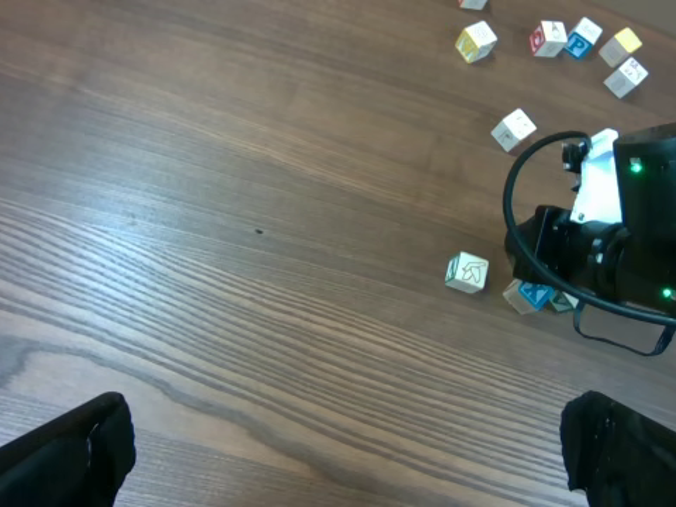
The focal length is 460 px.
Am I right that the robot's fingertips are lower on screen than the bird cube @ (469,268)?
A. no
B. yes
B
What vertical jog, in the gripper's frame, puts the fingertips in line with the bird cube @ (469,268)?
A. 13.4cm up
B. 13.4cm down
B
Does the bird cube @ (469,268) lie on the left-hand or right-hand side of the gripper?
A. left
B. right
B
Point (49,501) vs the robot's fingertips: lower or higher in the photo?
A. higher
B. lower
B
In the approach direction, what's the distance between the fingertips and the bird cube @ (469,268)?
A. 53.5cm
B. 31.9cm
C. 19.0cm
B
